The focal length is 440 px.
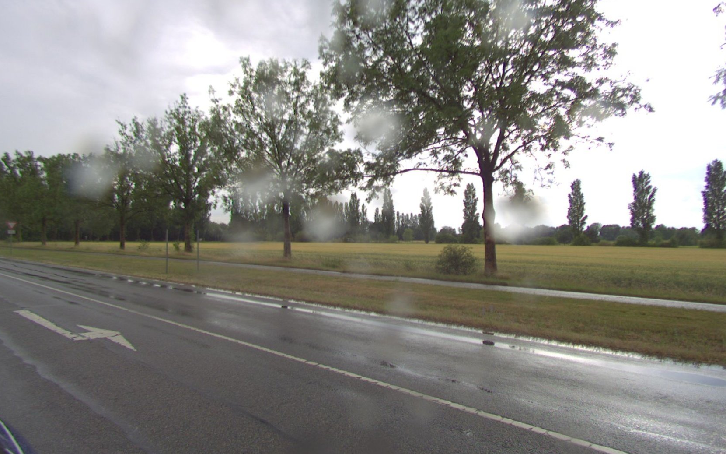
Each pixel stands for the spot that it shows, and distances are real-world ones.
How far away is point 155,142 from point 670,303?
33.9 meters

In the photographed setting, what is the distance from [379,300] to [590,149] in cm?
1446

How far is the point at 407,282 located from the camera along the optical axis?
16575mm

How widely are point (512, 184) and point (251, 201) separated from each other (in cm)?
1396

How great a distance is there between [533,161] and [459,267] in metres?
5.71

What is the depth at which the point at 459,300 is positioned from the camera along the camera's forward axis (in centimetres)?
1122

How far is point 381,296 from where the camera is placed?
12.2 meters

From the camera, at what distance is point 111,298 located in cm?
1063

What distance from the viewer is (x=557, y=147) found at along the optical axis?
502 inches

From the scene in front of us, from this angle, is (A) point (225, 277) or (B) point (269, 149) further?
(B) point (269, 149)

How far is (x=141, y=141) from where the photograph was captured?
35703mm

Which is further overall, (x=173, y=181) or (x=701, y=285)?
(x=173, y=181)

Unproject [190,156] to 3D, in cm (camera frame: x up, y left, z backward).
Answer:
(557, 1388, -3517)

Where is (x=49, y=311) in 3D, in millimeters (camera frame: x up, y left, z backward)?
(-1595, 6135, -8516)

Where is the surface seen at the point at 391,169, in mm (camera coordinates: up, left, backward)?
(2583, -1330, -20112)

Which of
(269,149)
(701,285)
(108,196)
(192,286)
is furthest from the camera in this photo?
(108,196)

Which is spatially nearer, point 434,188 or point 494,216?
point 494,216

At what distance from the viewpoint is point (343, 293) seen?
1283 cm

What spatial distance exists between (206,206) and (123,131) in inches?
318

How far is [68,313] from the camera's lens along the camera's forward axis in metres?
8.24

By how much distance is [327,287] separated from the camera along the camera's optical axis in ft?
46.7

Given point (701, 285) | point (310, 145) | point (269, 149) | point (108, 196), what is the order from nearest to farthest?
1. point (701, 285)
2. point (310, 145)
3. point (269, 149)
4. point (108, 196)

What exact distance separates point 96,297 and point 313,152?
50.7 feet
